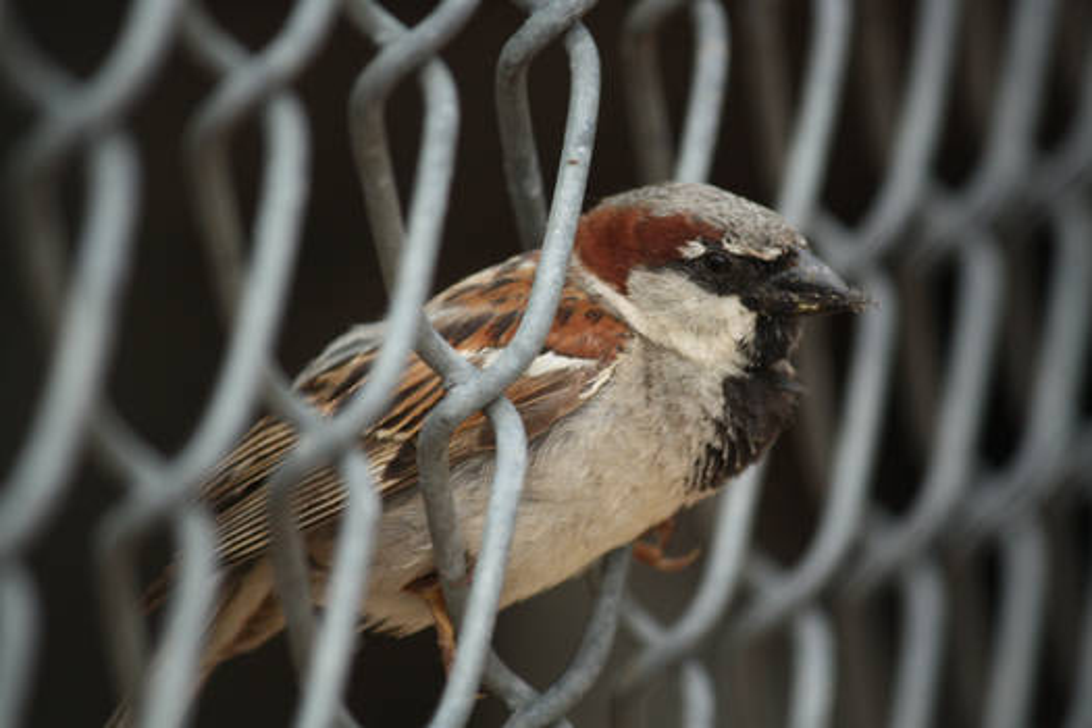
The house sparrow @ column 583, row 408 appears at a camera distance of 0.230 meters.
The camera sees the spot at pixel column 716, row 244 at a depth of 0.233 meters.
In camera coordinates, the spot at pixel column 394, row 475 has a depth of 0.223 meters.
Along the camera's viewing axis, the spot at pixel column 581, row 329 is 0.234 meters out.
In this image, the depth of the spot at pixel column 483, row 323 is roughly 0.234 meters.
The distance of the house sparrow @ column 583, row 408 from the spot at pixel column 483, row 323 is about 0.016 meters.
